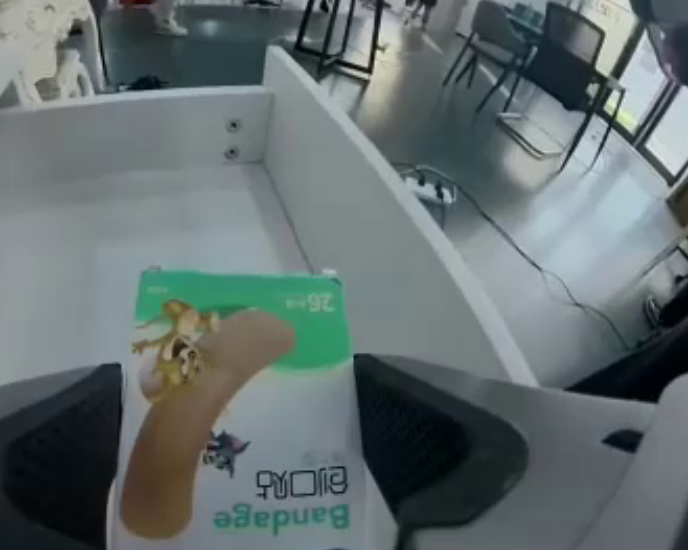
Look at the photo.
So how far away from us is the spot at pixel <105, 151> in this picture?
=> 0.21m
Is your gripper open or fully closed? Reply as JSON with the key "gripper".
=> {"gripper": "open"}
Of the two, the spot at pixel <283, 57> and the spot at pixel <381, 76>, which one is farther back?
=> the spot at pixel <381, 76>
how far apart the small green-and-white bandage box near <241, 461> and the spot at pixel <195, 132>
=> 0.26m
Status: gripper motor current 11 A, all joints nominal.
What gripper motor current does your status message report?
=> 11 A
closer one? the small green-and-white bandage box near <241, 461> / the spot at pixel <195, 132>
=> the small green-and-white bandage box near <241, 461>
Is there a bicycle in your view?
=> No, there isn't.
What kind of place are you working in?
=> I'm in an indoor room with a smooth grey floor, chairs and a table, with a white drawer-like box in front of me.
